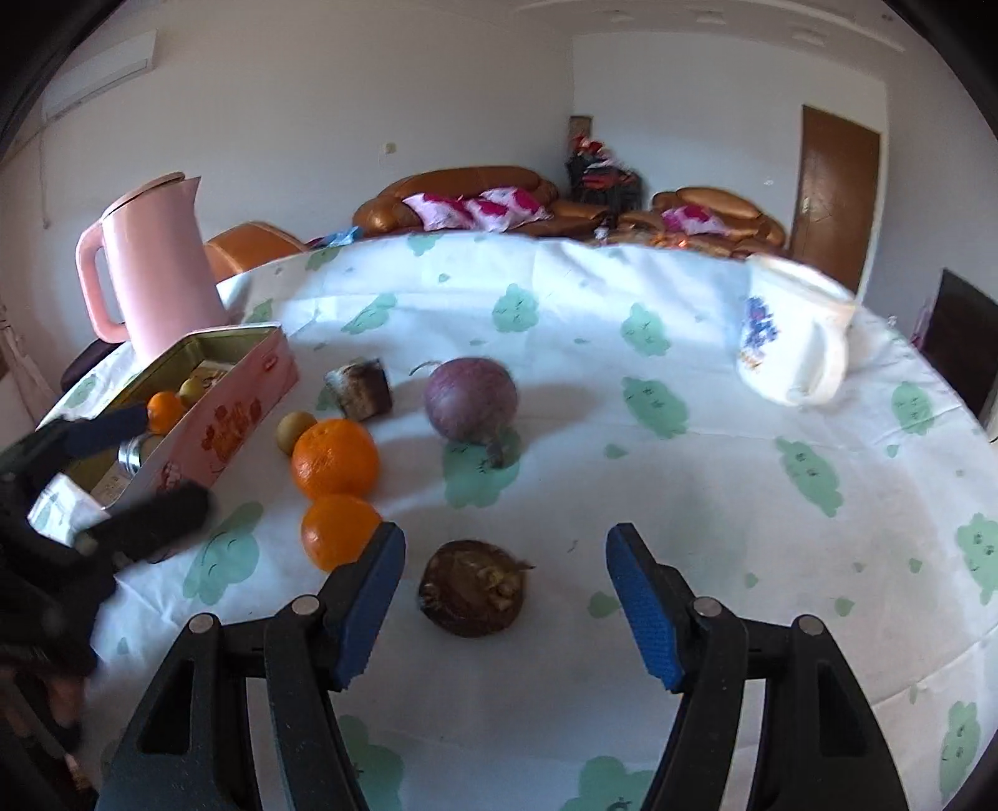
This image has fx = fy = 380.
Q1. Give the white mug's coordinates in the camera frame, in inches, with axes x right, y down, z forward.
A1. 8.0, -2.5, 8.2

